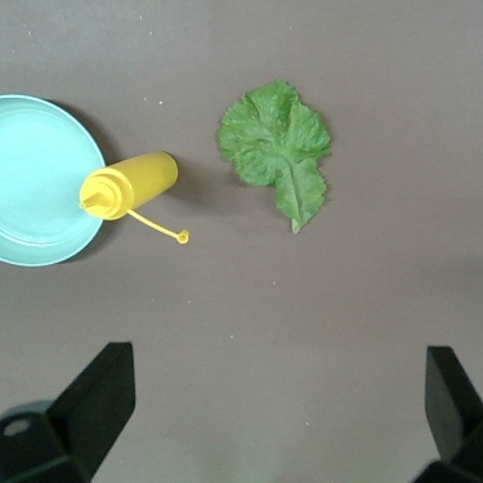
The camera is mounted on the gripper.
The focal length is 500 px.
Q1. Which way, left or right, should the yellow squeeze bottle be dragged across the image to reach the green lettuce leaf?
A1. Right

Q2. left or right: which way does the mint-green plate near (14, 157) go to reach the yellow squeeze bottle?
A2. Right

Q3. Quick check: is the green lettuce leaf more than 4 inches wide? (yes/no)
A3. Yes

